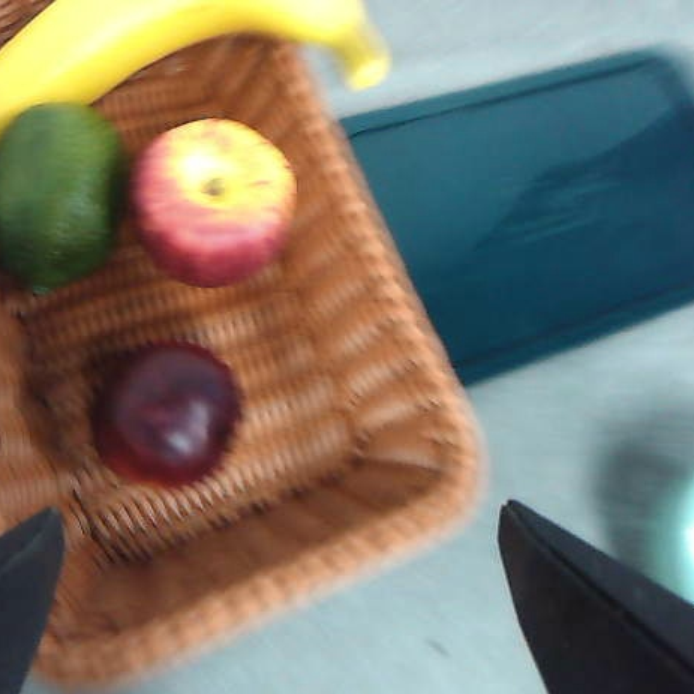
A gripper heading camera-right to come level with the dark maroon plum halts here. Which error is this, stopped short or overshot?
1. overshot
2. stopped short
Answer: 1
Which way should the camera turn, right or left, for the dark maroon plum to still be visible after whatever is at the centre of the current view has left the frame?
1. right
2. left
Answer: 2
